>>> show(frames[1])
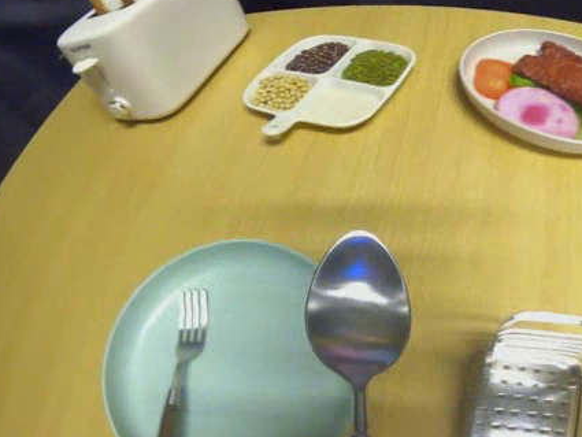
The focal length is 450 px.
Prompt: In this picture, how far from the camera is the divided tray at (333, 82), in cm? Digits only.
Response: 45.1

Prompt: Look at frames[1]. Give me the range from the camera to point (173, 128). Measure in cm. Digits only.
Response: 51.7

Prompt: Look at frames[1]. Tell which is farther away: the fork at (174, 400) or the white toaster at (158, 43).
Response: white toaster

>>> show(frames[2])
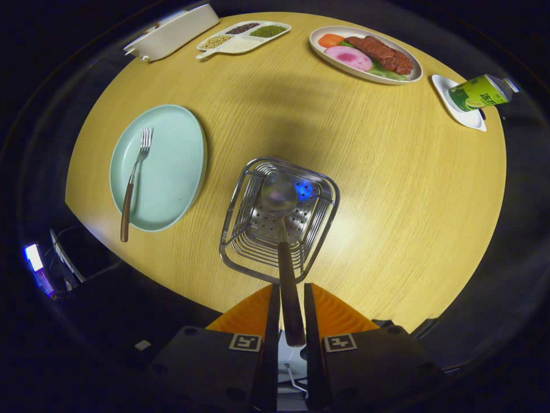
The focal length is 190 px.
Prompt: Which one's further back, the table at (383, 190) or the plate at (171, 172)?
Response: plate

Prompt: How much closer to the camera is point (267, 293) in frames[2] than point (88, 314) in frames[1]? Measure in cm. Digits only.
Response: 26.9

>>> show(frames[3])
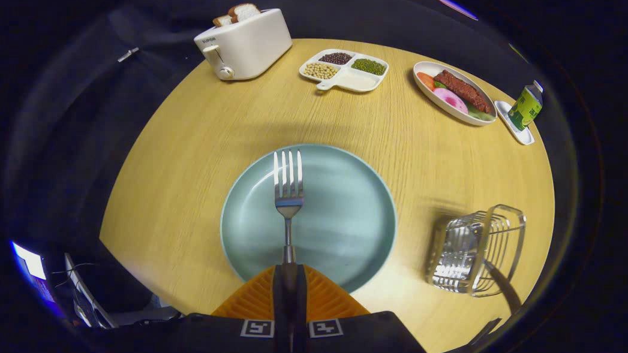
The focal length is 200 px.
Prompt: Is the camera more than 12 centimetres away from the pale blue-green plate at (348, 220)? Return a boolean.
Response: True

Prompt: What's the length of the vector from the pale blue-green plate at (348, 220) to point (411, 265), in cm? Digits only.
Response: 10.5

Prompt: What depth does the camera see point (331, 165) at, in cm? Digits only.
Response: 25.1

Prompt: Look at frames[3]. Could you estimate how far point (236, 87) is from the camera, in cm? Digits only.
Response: 37.1

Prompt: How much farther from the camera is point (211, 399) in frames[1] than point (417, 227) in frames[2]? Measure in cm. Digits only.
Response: 9.1

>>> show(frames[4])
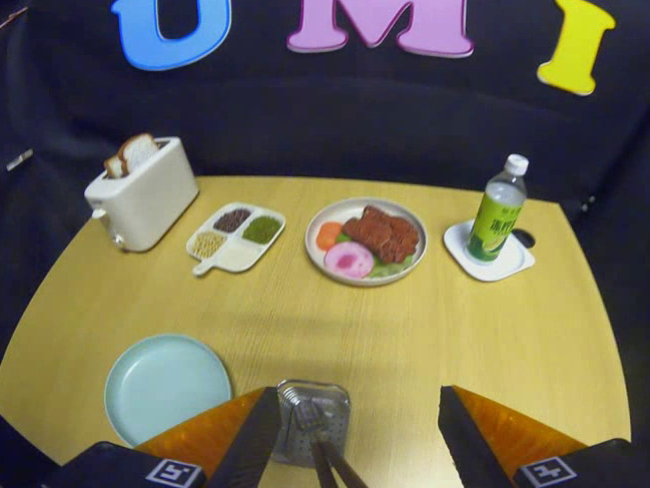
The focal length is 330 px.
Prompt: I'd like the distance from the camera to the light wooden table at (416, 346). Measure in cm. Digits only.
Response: 39.4

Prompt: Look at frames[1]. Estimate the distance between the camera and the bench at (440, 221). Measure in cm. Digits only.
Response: 33.3

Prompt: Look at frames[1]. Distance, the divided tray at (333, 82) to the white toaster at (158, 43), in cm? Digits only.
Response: 20.2

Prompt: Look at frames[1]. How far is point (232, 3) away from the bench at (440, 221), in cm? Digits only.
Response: 44.6

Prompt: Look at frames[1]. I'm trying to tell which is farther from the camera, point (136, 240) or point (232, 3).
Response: point (232, 3)

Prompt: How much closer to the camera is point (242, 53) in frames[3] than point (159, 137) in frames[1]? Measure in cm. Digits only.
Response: 22.6

